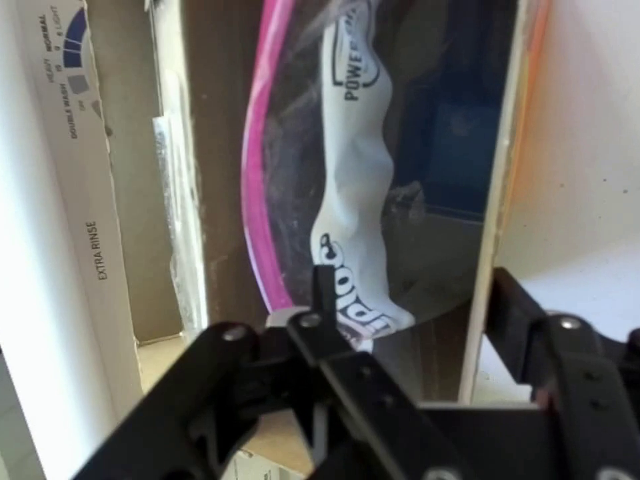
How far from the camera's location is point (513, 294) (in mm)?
142

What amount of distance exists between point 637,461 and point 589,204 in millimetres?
292

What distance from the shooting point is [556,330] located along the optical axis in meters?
0.121

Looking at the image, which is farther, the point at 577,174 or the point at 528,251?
the point at 528,251

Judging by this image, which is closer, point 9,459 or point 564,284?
point 564,284

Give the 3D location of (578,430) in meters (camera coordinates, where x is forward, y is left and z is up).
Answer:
(0.079, -0.042, -0.031)

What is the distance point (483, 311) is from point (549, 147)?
0.209 metres

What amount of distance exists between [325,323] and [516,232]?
0.876ft

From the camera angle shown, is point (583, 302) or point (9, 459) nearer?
point (583, 302)

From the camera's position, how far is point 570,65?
0.303 m

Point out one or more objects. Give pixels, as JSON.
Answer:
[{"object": "clear bag", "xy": [353, 180]}]

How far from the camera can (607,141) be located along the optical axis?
30.9 centimetres

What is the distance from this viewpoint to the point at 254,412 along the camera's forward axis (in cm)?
11.7

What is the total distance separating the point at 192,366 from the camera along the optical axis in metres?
0.104

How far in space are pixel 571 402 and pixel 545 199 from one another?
276 mm

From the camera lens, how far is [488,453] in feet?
0.275

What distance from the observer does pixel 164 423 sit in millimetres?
87

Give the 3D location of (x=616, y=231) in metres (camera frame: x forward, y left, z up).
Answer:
(0.325, -0.196, 0.006)
